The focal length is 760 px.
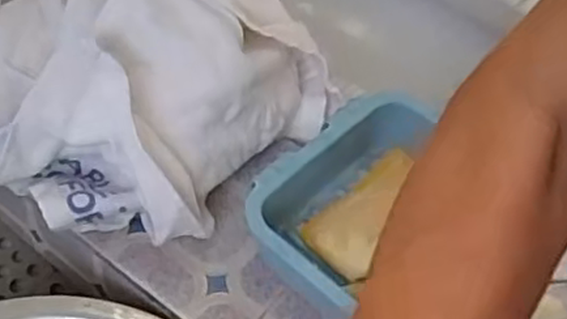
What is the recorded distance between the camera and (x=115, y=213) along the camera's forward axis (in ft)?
1.69

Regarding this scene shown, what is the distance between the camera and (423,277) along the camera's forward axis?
330mm

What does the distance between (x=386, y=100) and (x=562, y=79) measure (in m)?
0.27

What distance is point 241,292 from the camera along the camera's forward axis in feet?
1.76

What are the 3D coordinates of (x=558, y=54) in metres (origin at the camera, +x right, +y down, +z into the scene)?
(0.108, -0.043, 0.334)

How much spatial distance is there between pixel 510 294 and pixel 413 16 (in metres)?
0.56

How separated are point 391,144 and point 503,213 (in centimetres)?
28.2

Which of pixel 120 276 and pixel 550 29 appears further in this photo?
pixel 120 276

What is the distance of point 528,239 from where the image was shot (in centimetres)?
33.8

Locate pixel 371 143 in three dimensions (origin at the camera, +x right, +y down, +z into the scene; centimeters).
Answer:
(6.5, -1.3, 60.4)

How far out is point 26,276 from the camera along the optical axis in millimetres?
623

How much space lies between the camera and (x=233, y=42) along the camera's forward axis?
21.95 inches

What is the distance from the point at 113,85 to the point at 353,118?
0.19m

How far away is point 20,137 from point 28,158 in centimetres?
1.6

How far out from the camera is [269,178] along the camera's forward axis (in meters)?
0.53

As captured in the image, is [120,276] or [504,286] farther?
[120,276]

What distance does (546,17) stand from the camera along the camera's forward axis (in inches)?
13.76

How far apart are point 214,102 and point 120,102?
70 mm

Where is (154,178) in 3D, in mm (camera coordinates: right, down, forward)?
(-85, 13, 495)

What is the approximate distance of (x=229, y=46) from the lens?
21.84 inches
